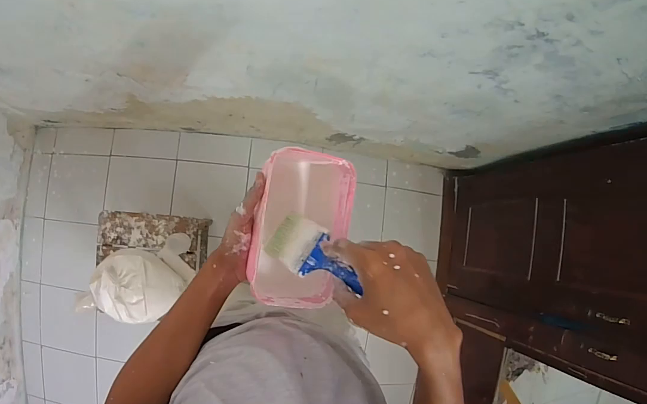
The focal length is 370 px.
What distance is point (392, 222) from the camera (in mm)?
1641

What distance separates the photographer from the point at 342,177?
470 millimetres

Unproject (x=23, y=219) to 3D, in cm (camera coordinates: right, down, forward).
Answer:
(-131.3, 4.4, 122.6)

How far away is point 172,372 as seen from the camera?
38.5 cm

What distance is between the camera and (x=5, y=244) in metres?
1.092

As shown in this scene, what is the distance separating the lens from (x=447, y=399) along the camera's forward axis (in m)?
0.322

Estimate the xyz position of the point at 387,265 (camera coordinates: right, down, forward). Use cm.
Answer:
(5.9, 5.6, 32.6)

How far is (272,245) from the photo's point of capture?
44.5 centimetres

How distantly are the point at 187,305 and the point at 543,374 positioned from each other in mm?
1070

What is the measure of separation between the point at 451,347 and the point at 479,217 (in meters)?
1.213

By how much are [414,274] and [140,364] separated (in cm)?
33.0

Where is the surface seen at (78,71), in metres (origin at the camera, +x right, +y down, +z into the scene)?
(-0.630, -0.375, 0.779)

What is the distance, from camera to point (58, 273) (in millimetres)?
1252

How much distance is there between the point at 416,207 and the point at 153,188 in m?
1.156

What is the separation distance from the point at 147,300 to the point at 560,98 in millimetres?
1177

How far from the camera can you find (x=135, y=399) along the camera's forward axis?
346 millimetres

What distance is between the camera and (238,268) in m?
0.467
